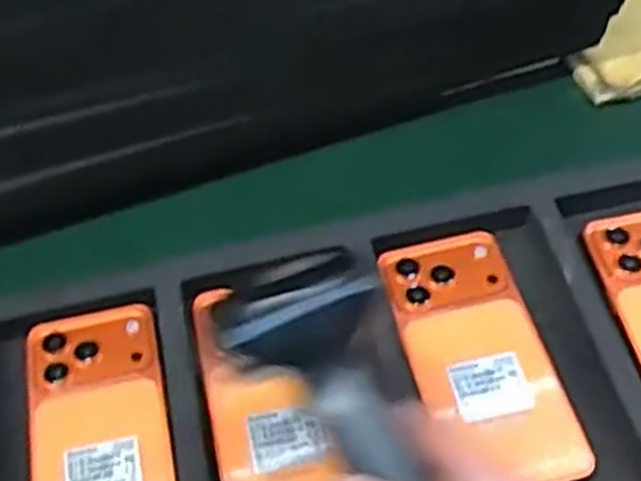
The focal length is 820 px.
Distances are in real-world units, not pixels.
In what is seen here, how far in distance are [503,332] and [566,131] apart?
19.3cm

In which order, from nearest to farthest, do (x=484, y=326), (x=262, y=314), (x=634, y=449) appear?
1. (x=262, y=314)
2. (x=634, y=449)
3. (x=484, y=326)

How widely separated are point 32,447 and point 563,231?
33.2 cm

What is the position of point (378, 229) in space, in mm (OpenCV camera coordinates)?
(36, -6, 510)

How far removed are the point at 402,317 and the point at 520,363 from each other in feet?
0.236

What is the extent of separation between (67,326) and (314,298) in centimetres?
23.9

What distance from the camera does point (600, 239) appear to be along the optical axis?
0.507 meters

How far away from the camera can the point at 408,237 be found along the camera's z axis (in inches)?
20.06

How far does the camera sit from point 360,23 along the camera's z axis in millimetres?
525

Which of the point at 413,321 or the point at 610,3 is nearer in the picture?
the point at 413,321

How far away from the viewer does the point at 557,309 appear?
47.3 cm

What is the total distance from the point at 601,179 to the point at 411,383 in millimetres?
186

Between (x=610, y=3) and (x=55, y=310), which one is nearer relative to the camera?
(x=55, y=310)

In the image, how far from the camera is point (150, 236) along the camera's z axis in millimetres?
541

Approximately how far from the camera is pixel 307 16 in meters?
0.515

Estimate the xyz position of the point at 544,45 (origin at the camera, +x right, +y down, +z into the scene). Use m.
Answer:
(0.152, -0.131, 0.577)

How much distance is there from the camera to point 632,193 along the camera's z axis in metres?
0.521

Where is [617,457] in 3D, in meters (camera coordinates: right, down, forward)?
(0.153, 0.112, 0.418)

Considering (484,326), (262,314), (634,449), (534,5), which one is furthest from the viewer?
(534,5)

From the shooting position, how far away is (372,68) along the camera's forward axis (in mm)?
560

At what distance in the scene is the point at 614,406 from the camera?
1.438ft

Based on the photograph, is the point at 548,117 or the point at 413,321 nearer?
the point at 413,321

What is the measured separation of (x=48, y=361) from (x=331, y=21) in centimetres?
26.6
